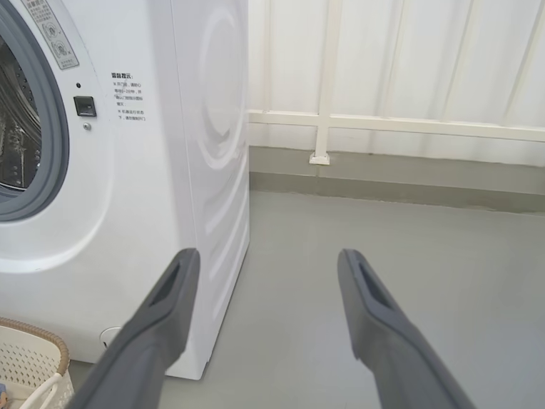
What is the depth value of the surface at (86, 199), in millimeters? 425 mm
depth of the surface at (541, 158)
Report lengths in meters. 1.277 m
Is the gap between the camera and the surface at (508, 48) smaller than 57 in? Yes
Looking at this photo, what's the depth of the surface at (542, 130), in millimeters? 1109 mm
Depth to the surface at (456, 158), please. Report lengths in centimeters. 132.0 cm
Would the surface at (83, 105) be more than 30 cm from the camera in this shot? Yes
